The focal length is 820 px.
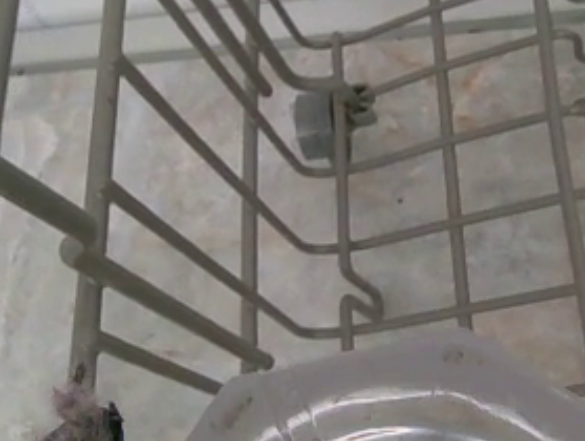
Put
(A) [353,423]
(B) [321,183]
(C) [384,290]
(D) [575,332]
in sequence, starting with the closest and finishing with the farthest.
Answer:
(A) [353,423]
(D) [575,332]
(C) [384,290]
(B) [321,183]

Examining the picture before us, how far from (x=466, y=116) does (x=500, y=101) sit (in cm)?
1.5

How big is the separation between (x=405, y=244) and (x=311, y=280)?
0.039 m

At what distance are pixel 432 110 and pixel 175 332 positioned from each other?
0.136 meters

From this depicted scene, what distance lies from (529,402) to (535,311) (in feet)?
0.702

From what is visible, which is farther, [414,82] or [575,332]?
[414,82]

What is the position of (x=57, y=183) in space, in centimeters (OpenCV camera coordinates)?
(-10.4, -1.7, 38.3)

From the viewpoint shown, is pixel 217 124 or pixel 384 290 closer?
pixel 384 290

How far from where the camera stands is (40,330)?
0.357 metres

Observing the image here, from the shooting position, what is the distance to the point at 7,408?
13.70 inches

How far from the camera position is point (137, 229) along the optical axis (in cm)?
35.9

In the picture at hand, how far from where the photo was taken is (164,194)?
361 millimetres

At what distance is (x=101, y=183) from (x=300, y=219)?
6.85 inches

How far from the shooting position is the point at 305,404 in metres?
0.092

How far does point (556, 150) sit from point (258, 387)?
7.08 inches

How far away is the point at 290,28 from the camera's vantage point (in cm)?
37.2

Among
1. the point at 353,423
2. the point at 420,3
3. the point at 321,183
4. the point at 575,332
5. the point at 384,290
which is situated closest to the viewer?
the point at 353,423

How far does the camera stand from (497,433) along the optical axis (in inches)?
3.28

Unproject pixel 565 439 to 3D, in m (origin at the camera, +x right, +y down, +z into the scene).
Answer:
(0.027, 0.022, 0.081)

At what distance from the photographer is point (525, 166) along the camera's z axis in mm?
311

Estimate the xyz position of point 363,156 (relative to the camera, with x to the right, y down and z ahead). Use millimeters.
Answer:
(30, -26, 336)

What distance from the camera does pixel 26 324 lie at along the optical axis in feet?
1.182

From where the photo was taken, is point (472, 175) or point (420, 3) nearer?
point (472, 175)
